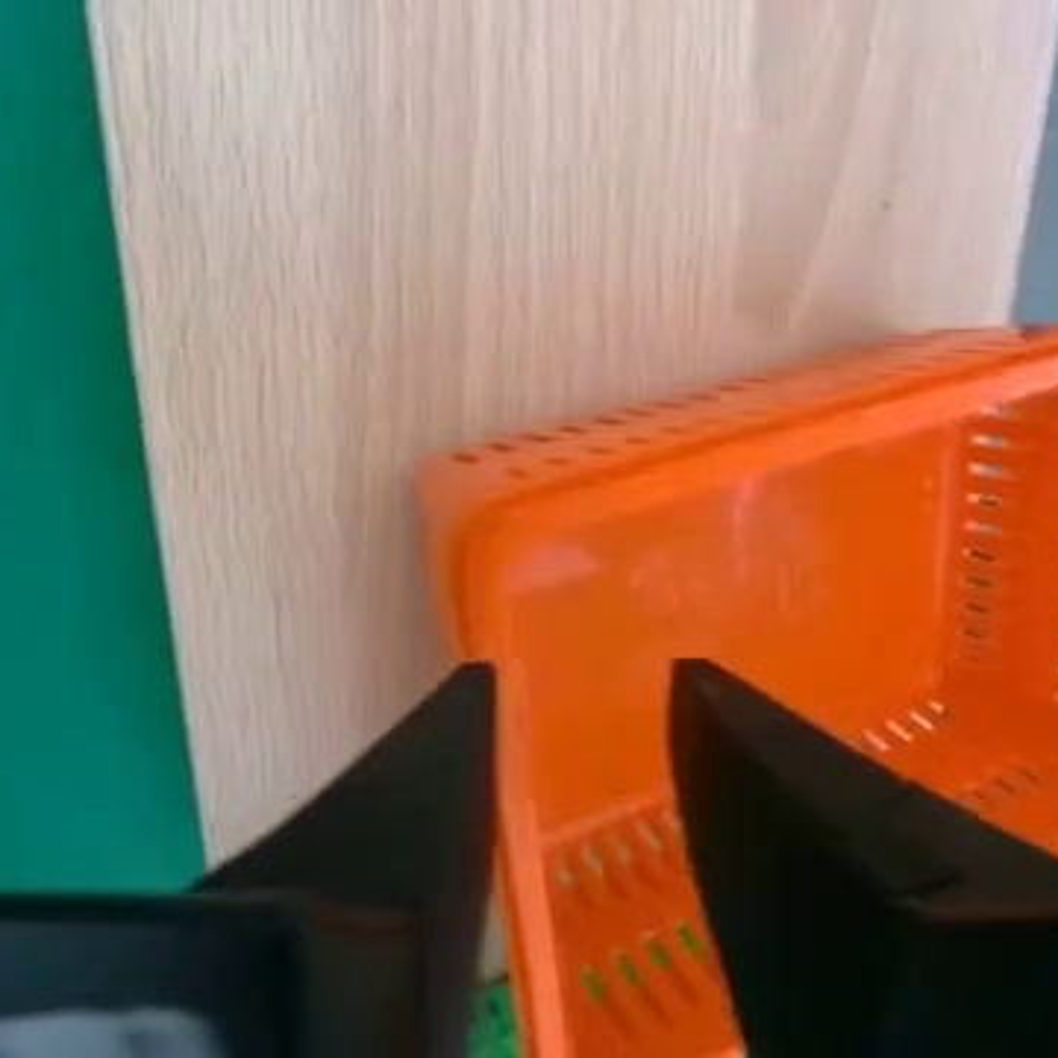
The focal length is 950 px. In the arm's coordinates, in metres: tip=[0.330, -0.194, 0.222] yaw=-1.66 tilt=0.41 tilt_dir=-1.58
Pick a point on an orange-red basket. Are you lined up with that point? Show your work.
Orange-red basket: at (871, 615)
Where the gripper would land: (373, 502)
Error right in the image: about 0.117 m
Error up in the image: about -0.039 m
Image right, in the arm's axes = (cos(yaw), sin(yaw)) = (cos(-1.66), sin(-1.66)) = (-0.089, -0.996)
Image up, in the arm's axes = (-sin(yaw), cos(yaw)) = (0.996, -0.089)
Move = error right * image right + error up * image up = 0.117 * (-0.089, -0.996) + (-0.039) * (0.996, -0.089) = (-0.049, -0.113) m
New position = tip + move = (0.330, -0.194) + (-0.049, -0.113) = (0.281, -0.307) m
Distance to move = sqrt((-0.049)^2 + (-0.113)^2) = 0.123 m
Lined up (within 0.02 m)? 0.123 >= 0.02, so no
